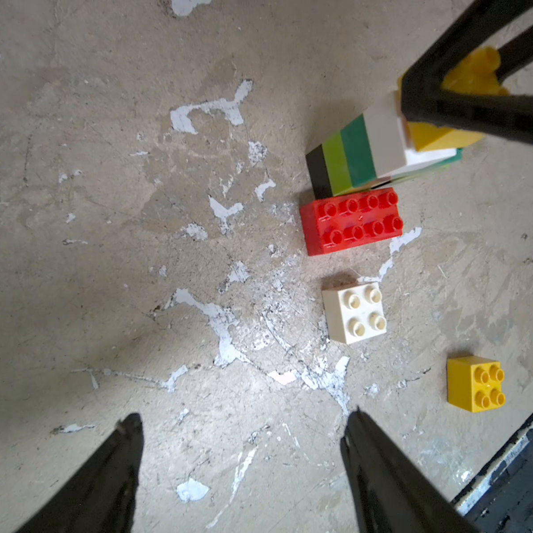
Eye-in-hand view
(1) side-to-side offset of the giraffe from fingertips
Measure in centimetres. Roughly is fine.
Solution: right 6
(2) In order to align with the red brick at column 352, row 221, should the arm translate left or right?
Solution: right
(3) fingertips to the white brick at column 355, row 314, forward component along the gripper's pointing direction only? Measure in centimetres. Roughly is fine.
Solution: 9
(4) Tell me whether the jaws would still fall short of the loose yellow brick at column 473, row 383 once pushed 20 cm along their axis. Write 1 for yes and 0 for no.
Solution: 0
